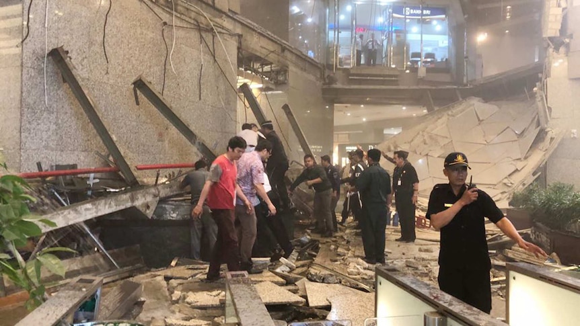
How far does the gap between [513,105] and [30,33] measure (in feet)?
53.6

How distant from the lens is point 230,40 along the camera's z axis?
348 inches

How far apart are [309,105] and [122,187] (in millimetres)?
9065

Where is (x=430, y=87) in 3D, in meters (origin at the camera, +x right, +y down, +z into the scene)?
(6.16, -3.32, 17.08)

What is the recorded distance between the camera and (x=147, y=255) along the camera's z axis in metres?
5.93

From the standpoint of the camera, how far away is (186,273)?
5293mm

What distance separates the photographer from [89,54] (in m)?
5.80

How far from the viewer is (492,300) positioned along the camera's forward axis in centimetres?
474

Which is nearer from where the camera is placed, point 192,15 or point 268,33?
point 192,15

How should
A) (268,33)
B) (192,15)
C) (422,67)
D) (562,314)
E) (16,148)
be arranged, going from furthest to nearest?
(422,67), (268,33), (192,15), (16,148), (562,314)

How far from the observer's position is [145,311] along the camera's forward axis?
13.1ft

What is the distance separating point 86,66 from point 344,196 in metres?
9.74

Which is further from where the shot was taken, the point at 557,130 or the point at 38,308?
the point at 557,130

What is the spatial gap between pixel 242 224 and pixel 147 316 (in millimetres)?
1787

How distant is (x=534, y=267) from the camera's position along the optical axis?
2.70m

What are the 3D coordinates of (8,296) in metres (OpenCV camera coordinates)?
(-2.90, 1.38, 4.02)

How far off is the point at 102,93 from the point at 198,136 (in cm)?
158

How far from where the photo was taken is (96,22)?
231 inches

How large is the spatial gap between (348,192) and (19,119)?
7244mm

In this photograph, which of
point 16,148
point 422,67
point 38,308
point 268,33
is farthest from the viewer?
point 422,67

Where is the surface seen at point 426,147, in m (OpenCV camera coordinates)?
(5.21, -0.59, 14.93)

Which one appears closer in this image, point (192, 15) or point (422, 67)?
point (192, 15)

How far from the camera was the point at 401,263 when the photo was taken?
6270 mm
